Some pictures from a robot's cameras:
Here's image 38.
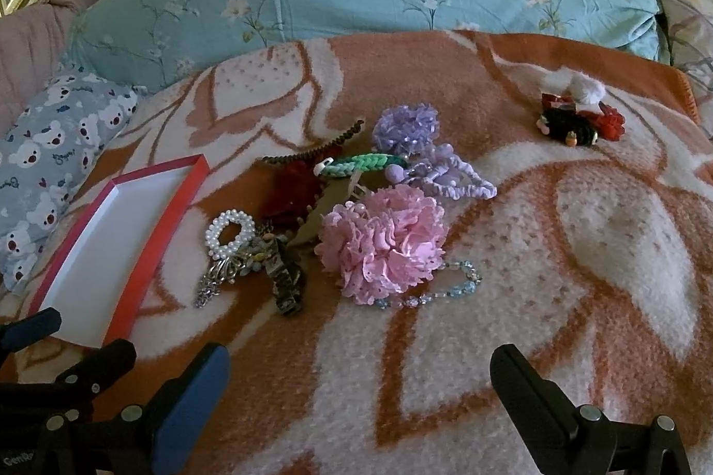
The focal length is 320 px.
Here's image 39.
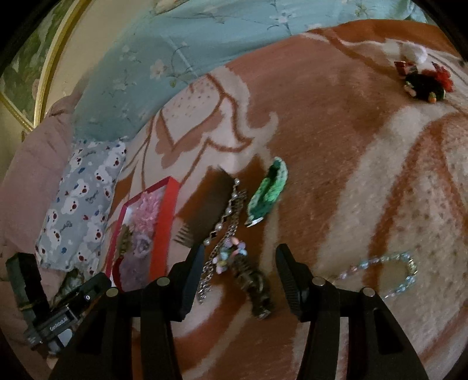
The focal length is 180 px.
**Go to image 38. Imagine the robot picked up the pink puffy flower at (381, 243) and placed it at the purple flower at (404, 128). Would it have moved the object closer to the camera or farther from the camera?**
farther

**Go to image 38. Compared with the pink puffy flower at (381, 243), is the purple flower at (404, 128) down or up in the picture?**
up

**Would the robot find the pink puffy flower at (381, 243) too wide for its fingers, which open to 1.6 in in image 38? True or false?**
True.

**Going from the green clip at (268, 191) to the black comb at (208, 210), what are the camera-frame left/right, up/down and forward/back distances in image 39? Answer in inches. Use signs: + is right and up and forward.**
-3.1, -1.0, 2.5

